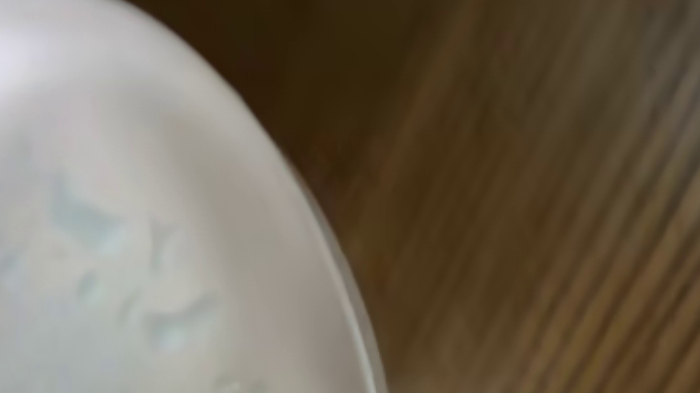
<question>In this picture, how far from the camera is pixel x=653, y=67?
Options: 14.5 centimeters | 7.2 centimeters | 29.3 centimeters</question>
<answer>14.5 centimeters</answer>
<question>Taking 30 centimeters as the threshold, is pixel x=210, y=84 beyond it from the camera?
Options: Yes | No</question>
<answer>No</answer>
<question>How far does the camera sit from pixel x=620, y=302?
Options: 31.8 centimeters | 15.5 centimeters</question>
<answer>15.5 centimeters</answer>
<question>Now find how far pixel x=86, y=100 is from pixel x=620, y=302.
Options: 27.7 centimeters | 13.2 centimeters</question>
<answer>13.2 centimeters</answer>
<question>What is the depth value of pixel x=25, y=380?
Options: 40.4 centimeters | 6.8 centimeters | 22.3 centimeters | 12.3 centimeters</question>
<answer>12.3 centimeters</answer>
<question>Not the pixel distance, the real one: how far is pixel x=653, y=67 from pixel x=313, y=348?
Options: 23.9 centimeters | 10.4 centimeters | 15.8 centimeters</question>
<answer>10.4 centimeters</answer>
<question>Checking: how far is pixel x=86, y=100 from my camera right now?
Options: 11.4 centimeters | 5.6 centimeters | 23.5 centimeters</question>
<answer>11.4 centimeters</answer>
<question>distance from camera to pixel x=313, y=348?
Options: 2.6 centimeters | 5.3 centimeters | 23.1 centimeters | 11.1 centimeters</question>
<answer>11.1 centimeters</answer>
